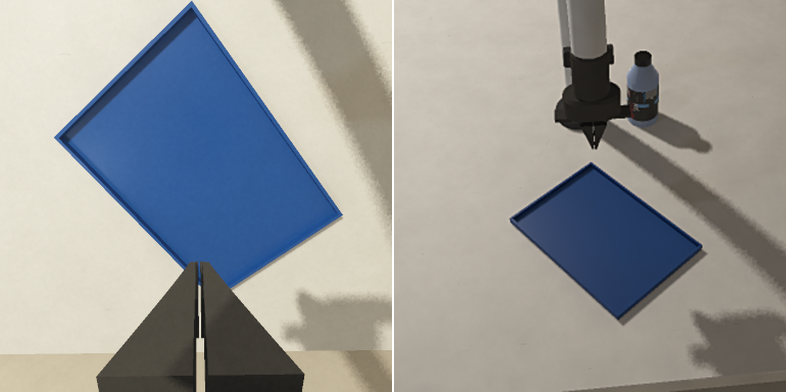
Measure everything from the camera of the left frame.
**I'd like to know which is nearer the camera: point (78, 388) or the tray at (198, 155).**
The tray at (198, 155).

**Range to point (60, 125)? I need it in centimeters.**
27.4 centimeters.

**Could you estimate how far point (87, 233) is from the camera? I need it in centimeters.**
31.5 centimeters.

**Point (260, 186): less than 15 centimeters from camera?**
No.

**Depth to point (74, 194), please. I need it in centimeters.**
29.9 centimeters.

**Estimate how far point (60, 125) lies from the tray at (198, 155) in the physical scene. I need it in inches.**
5.7 inches.

